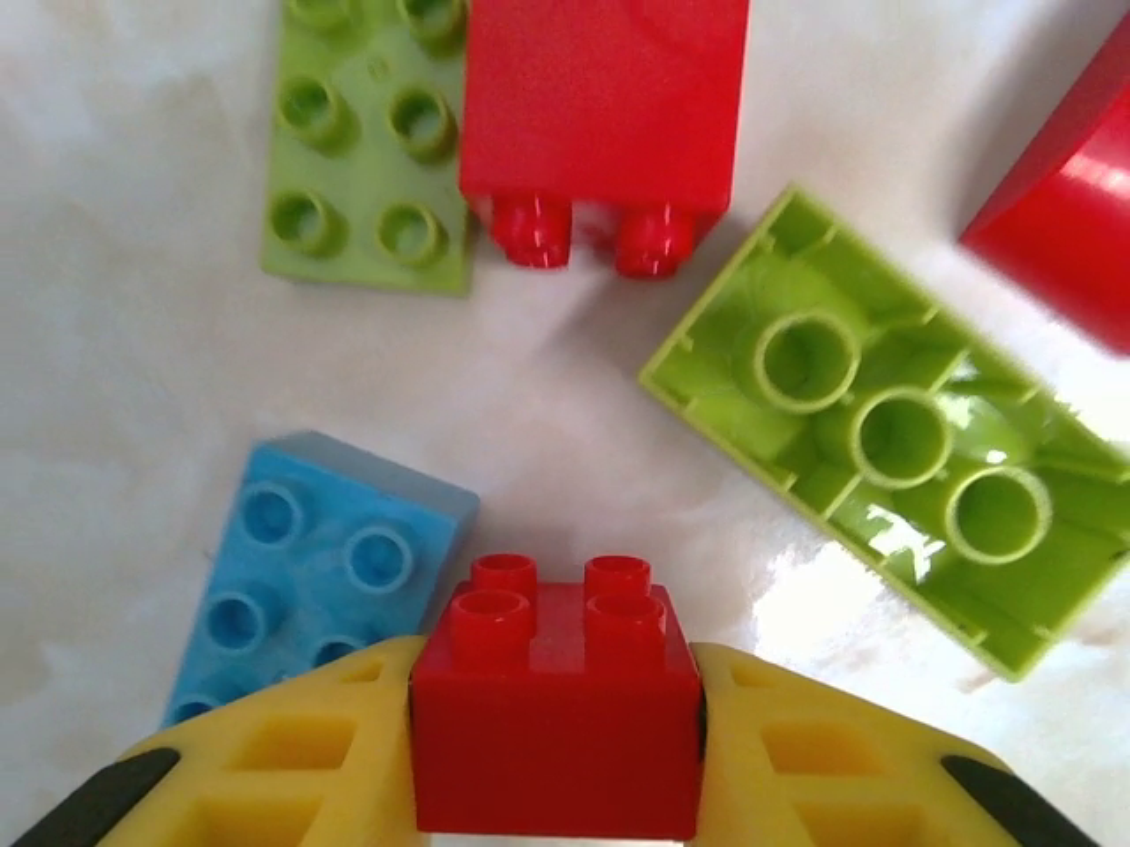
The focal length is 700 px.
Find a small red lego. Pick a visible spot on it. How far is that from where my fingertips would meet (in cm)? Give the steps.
Where the fingertips would meet: at (559, 682), depth: about 9.4 cm
Small red lego: at (557, 715), depth: about 7.5 cm
Ahead = object depth - fingertip depth = 7.5 - 9.4 = -1.9 cm
Right of the fingertips: about 0.0 cm
Down from the fingertips: about -0.3 cm
Distance = sqrt(ahead^2 + right^2 + down^2) = sqrt((-1.9)^2 + 0.0^2 + (-0.3)^2) = 1.9 cm
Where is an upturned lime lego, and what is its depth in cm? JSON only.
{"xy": [901, 433], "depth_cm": 9.7}
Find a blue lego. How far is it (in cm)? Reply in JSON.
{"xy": [318, 574], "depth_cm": 9.8}
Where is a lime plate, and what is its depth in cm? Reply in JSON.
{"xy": [368, 150], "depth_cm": 10.2}
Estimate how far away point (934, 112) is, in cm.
10.6
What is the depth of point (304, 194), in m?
0.10
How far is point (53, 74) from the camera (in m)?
0.11
